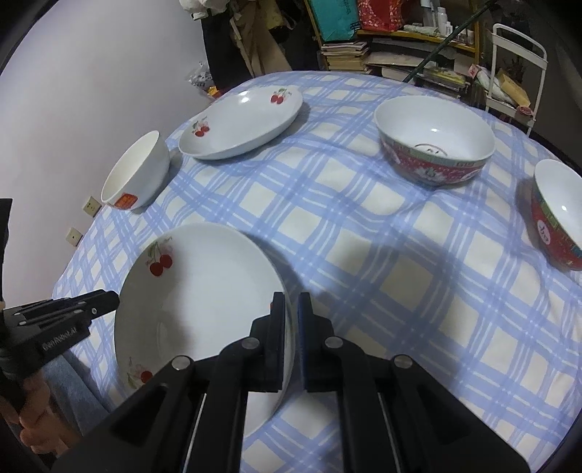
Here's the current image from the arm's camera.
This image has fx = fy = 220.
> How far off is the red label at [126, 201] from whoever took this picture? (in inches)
9.7 in
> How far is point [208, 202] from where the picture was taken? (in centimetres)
23.1 cm
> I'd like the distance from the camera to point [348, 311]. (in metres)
0.143 m
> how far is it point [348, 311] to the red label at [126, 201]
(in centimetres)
30.3 cm
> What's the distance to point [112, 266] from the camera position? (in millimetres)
250 mm
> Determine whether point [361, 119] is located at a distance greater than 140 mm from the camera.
Yes
